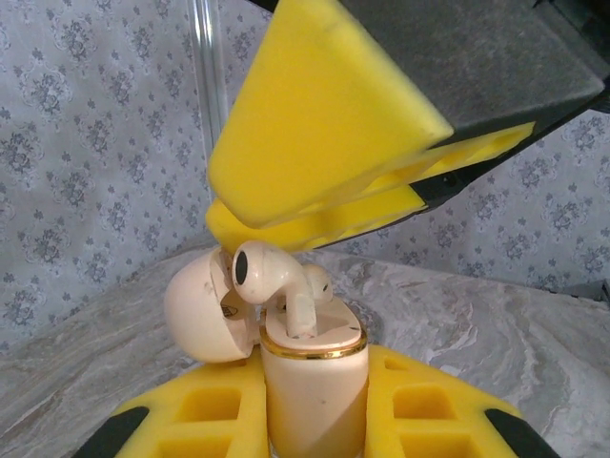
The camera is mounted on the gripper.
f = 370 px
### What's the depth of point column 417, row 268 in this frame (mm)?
Somewhere near 627 mm.

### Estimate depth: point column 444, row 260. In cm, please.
Its depth is about 69.1 cm.

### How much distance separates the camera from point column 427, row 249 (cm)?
69.5 cm from the camera.

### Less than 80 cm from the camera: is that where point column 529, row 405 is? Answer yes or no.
Yes.

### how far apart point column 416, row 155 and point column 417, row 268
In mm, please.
About 605 mm, straight-line.

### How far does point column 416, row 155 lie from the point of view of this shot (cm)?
I'd estimate 5.4 cm.

